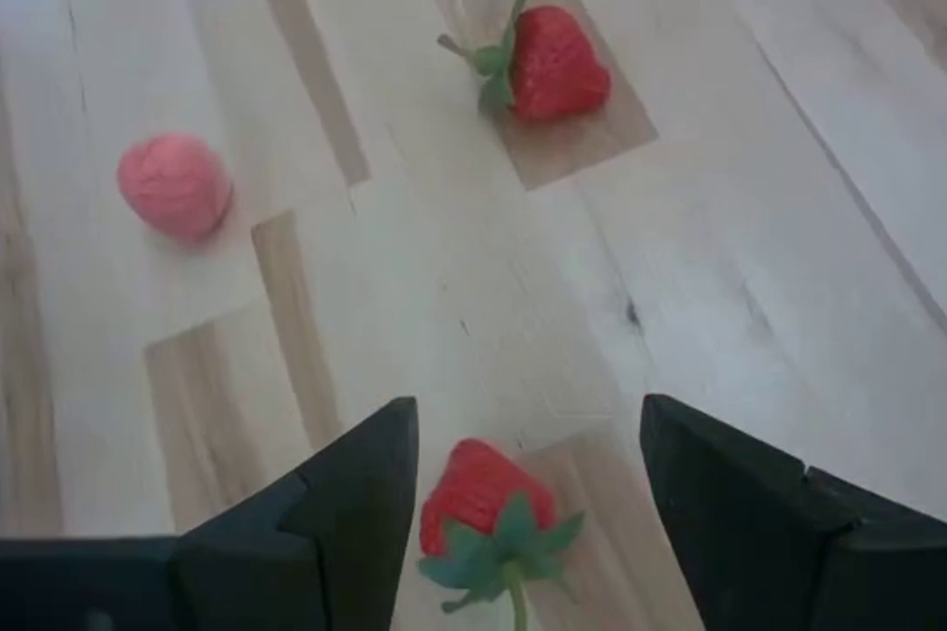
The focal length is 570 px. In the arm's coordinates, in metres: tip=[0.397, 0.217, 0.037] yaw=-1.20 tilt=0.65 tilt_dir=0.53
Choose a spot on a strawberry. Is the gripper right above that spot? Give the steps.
Strawberry: at (484, 509)
Spot straight below the gripper: (539, 437)
Gap right in the image ≈ -0.011 m
Gap up in the image ≈ -0.018 m
Image right, in the arm's axes = (cos(yaw), sin(yaw)) = (cos(-1.20), sin(-1.20)) = (0.362, -0.932)
Image up, in the arm's axes = (-sin(yaw), cos(yaw)) = (0.932, 0.362)
Move = gap right · image right + gap up · image up = -0.011 · (0.362, -0.932) + (-0.018) · (0.932, 0.362) = (-0.021, 0.004) m
Target = tip + move = (0.397, 0.217) + (-0.021, 0.004) = (0.376, 0.221) m
Distance to move = √((-0.021)² + 0.004²) = 0.021 m
Lined up (within 0.02 m)? 0.021 ≥ 0.02, so no
